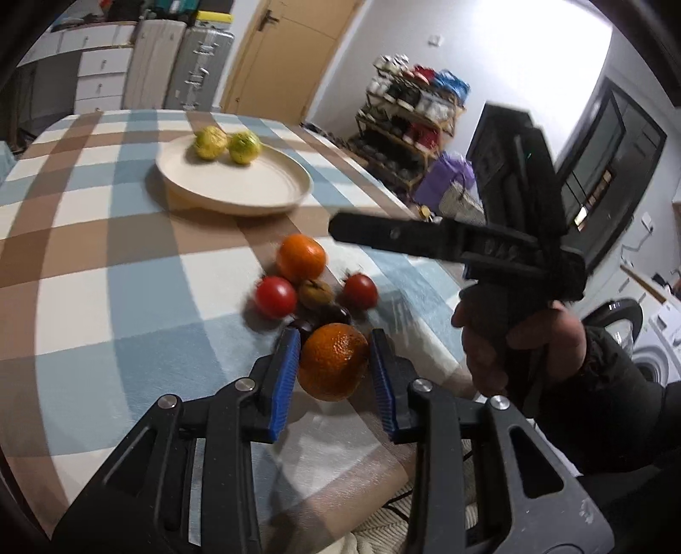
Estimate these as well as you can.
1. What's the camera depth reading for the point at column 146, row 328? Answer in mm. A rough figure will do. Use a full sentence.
From where the picture was taken, the point at column 146, row 328 is about 141 millimetres away.
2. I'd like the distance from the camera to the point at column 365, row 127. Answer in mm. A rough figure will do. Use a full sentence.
The point at column 365, row 127 sits 2155 millimetres from the camera.
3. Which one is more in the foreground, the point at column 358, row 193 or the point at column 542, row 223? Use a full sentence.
Comparing the point at column 358, row 193 and the point at column 542, row 223, the smaller distance from the camera belongs to the point at column 542, row 223.
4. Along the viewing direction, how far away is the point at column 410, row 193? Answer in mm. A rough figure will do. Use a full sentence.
The depth of the point at column 410, row 193 is 1828 millimetres.
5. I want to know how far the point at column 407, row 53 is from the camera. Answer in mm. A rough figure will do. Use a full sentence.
Along the camera's viewing axis, the point at column 407, row 53 is 1886 millimetres out.
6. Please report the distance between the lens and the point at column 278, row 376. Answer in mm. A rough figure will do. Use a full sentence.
The camera sees the point at column 278, row 376 at a depth of 80 millimetres.
